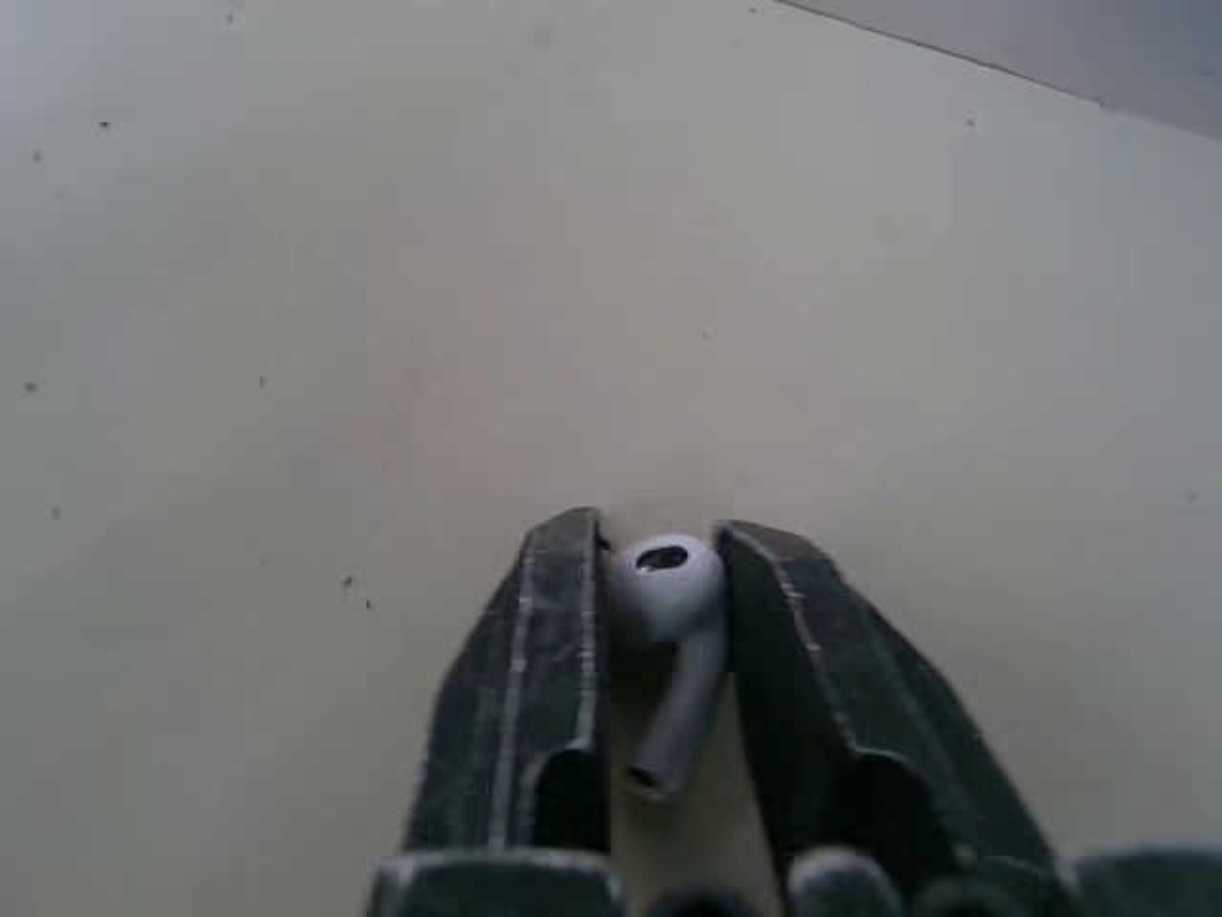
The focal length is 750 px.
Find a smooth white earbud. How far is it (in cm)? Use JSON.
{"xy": [663, 581], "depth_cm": 9.0}
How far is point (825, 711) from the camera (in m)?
0.063
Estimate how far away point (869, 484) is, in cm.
9.7
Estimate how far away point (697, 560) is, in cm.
9.1
